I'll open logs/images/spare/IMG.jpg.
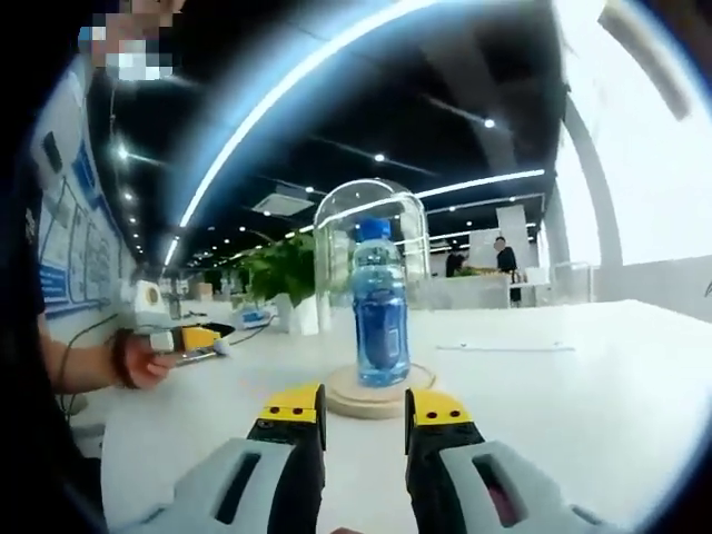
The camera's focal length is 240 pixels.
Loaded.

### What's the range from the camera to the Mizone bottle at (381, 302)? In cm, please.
~27.0 centimetres

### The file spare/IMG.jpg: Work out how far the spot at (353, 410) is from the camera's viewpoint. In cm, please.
~22.4 centimetres

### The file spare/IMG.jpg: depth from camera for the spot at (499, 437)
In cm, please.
~14.2 centimetres

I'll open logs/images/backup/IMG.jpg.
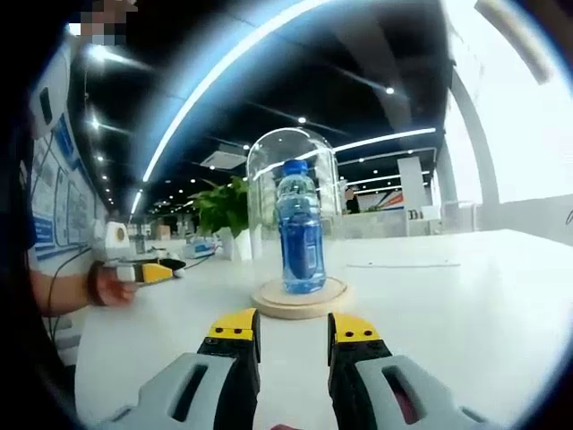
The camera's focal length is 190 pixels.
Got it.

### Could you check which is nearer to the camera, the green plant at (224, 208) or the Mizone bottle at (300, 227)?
the Mizone bottle

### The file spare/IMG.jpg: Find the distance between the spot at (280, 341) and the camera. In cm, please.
~61.0 centimetres

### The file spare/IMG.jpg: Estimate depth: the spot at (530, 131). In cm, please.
~220.8 centimetres

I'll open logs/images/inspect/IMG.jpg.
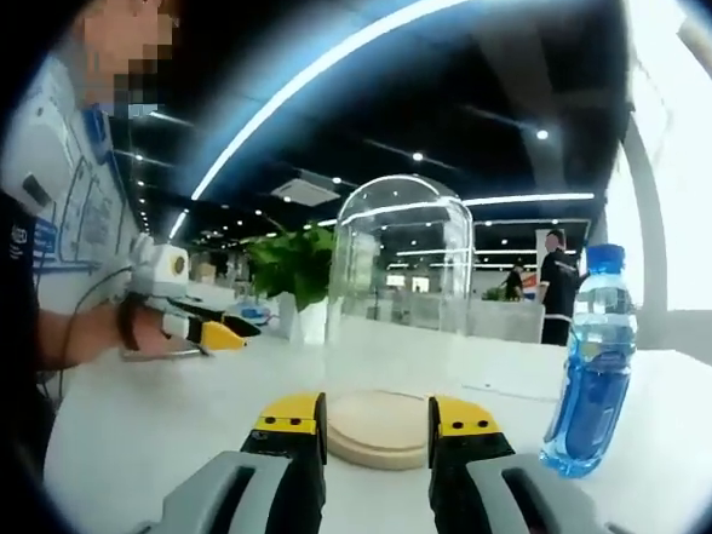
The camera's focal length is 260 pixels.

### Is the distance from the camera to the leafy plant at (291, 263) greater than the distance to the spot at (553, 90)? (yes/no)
no

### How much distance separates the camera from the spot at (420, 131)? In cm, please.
~264.5 centimetres

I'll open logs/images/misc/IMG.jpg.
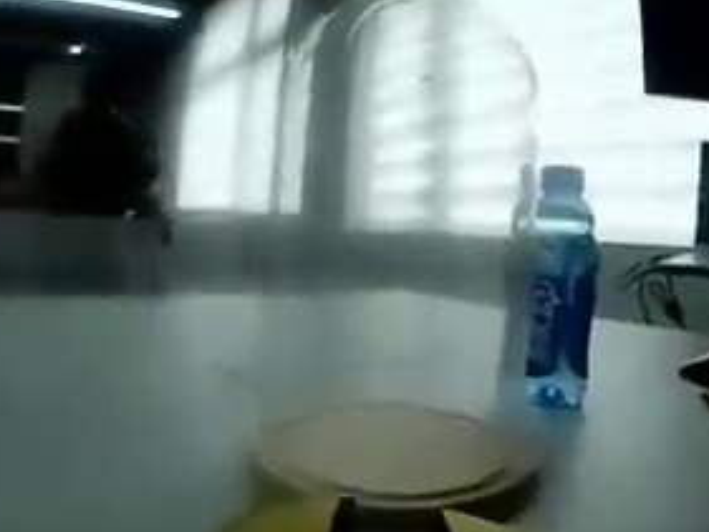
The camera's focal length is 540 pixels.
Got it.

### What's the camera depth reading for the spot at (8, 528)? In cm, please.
~19.4 centimetres

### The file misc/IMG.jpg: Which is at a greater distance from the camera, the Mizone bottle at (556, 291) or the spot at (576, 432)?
the Mizone bottle at (556, 291)

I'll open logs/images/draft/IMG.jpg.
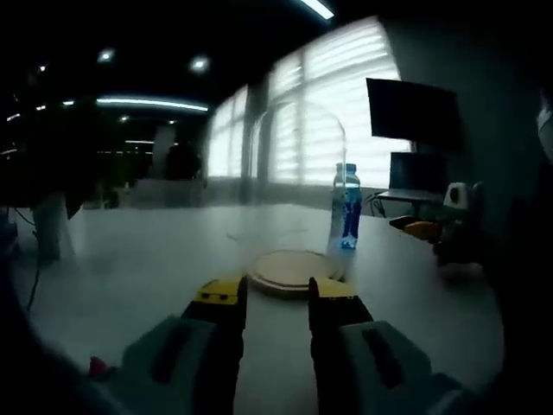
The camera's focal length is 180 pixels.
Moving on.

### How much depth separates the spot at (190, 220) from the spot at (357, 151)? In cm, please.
~78.3 centimetres

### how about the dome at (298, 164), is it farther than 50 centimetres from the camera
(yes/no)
no

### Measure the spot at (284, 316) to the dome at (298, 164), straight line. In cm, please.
~20.7 centimetres

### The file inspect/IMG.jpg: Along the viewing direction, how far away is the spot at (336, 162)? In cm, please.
~349.0 centimetres

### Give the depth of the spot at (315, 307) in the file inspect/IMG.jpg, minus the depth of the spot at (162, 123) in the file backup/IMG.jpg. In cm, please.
-165.6 centimetres

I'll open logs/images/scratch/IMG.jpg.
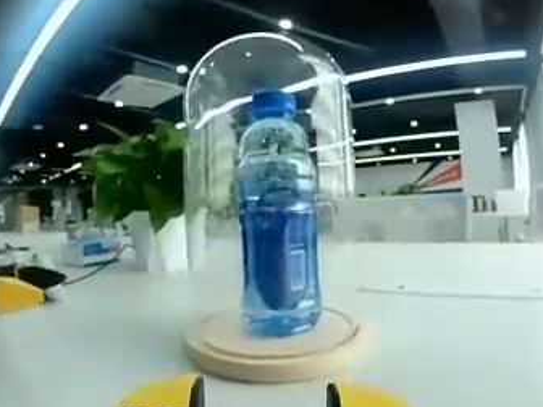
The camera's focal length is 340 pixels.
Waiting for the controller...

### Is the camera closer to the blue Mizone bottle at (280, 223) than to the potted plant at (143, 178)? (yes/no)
yes

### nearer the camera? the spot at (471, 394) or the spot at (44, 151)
the spot at (471, 394)

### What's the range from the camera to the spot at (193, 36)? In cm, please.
~320.2 centimetres

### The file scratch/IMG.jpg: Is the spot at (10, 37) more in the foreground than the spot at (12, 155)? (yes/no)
yes

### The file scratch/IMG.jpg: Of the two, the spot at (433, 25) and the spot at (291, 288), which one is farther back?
the spot at (433, 25)

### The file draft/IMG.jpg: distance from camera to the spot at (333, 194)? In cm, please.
~27.5 centimetres

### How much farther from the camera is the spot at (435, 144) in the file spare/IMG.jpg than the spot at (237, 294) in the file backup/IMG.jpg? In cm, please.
247.9 centimetres

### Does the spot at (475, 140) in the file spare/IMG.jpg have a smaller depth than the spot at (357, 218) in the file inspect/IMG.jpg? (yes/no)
no

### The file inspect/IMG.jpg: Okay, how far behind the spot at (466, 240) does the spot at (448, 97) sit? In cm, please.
~182.0 centimetres

